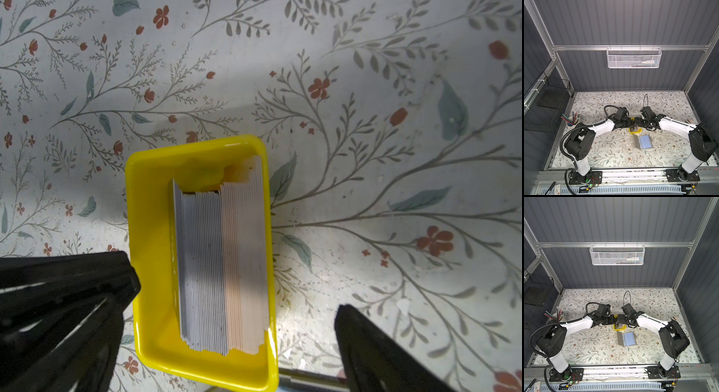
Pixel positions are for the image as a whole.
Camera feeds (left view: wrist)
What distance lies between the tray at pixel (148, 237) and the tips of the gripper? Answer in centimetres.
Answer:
8.0
